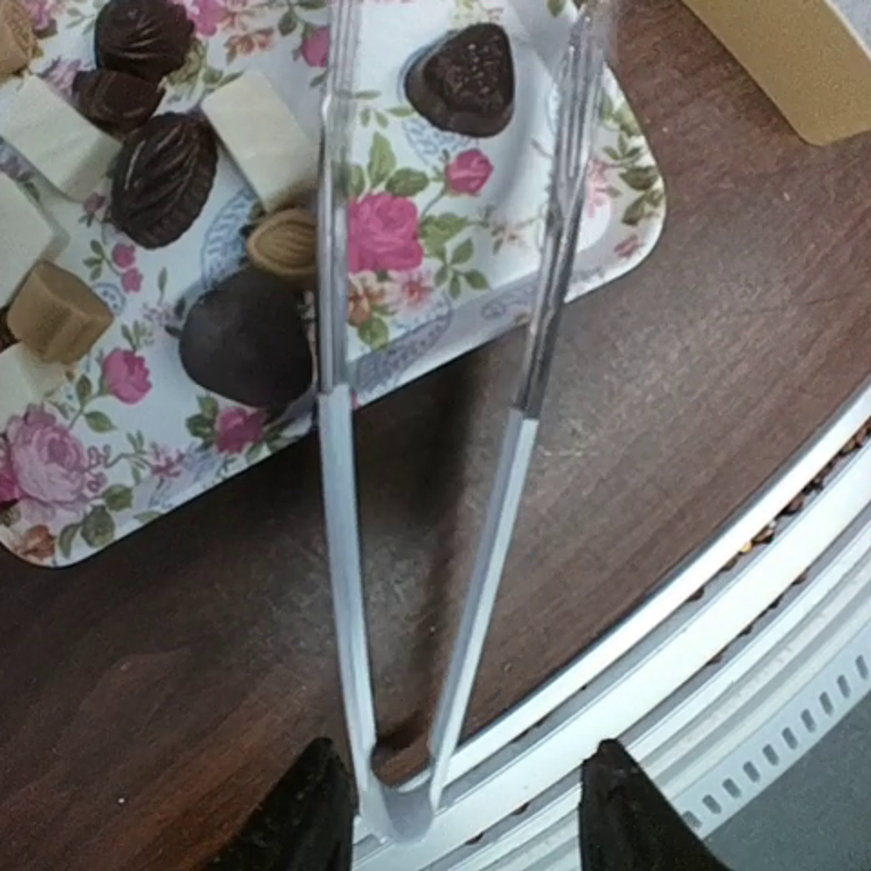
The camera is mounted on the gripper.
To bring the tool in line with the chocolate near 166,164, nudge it left.
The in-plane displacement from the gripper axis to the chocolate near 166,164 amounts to 2.9 inches left and 3.9 inches up.
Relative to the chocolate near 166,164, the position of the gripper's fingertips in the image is lower.
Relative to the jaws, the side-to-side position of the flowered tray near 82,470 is 4.3 inches left.
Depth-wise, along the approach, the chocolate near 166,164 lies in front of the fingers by 3.3 inches.
